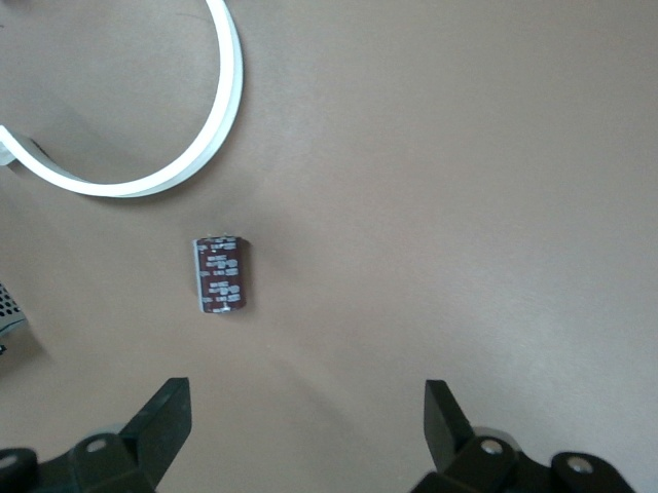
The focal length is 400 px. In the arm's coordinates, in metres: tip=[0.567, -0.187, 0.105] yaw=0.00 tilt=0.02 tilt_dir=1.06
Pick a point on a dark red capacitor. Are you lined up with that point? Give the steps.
Dark red capacitor: at (221, 273)
Going straight down, the gripper lands at: (316, 328)
Offset right in the picture ≈ -0.056 m
Offset up in the picture ≈ 0.043 m
Picture right, in the arm's axes = (cos(yaw), sin(yaw)) = (cos(0.00), sin(0.00)) = (1.000, 0.000)
Picture up, in the arm's axes = (-sin(yaw), cos(yaw)) = (0.000, 1.000)
Move = offset right × picture right + offset up × picture up = -0.056 × (1.000, 0.000) + 0.043 × (0.000, 1.000) = (-0.056, 0.043) m
Goal = tip + move = (0.567, -0.187) + (-0.056, 0.043) = (0.511, -0.144) m
Length of the move = √((-0.056)² + 0.043²) = 0.071 m
Lined up (within 0.02 m)? 0.071 ≥ 0.02, so no
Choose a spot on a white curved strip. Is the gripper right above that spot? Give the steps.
White curved strip: at (219, 125)
Going straight down, the gripper lands at: (316, 328)
Offset right in the picture ≈ -0.056 m
Offset up in the picture ≈ 0.133 m
Picture right, in the arm's axes = (cos(yaw), sin(yaw)) = (cos(0.00), sin(0.00)) = (1.000, 0.000)
Picture up, in the arm's axes = (-sin(yaw), cos(yaw)) = (0.000, 1.000)
Move = offset right × picture right + offset up × picture up = -0.056 × (1.000, 0.000) + 0.133 × (0.000, 1.000) = (-0.056, 0.133) m
Goal = tip + move = (0.567, -0.187) + (-0.056, 0.133) = (0.511, -0.054) m
Length of the move = √((-0.056)² + 0.133²) = 0.144 m
Lined up (within 0.02 m)? 0.144 ≥ 0.02, so no
